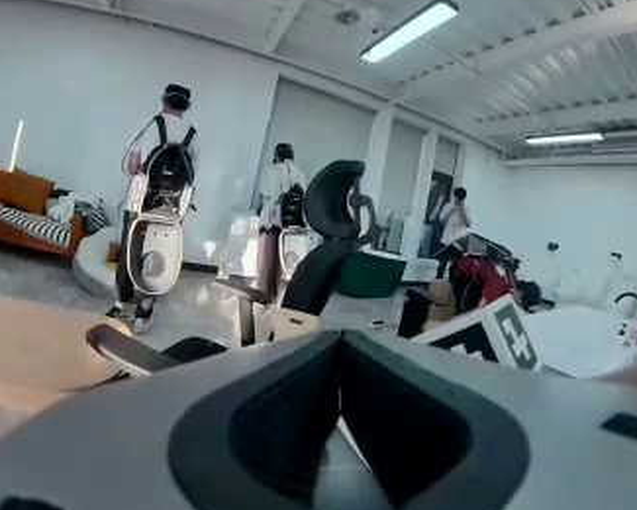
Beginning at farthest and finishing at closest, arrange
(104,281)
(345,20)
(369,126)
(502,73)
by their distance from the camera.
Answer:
1. (369,126)
2. (502,73)
3. (104,281)
4. (345,20)

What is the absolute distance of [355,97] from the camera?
3599 mm

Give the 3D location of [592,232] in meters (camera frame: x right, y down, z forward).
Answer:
(4.282, -0.142, 3.589)

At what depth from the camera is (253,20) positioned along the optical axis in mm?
2517

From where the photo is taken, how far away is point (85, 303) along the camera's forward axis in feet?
6.453

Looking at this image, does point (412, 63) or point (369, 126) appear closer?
point (412, 63)

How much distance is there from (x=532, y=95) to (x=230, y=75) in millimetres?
3774

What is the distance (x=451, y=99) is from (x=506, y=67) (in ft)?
4.126

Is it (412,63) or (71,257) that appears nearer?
(71,257)

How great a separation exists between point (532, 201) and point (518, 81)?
2581mm

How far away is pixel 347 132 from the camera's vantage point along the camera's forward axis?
12.459 ft

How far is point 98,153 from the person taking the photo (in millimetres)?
2710

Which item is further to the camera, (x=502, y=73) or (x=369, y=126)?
(x=369, y=126)

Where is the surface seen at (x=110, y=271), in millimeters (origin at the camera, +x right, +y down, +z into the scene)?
(-1736, 202, 2272)

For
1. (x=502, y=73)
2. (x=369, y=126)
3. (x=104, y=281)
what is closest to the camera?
(x=104, y=281)

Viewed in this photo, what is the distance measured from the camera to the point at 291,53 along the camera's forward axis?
3015 millimetres

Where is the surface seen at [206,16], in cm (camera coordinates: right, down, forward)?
(-132.0, -257.4, 252.4)

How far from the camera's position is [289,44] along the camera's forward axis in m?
2.923

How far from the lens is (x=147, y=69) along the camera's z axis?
2637 millimetres

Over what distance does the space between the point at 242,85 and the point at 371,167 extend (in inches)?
81.83

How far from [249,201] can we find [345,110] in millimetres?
1808

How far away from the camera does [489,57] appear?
219.7 cm

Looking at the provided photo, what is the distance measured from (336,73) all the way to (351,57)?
31.5cm
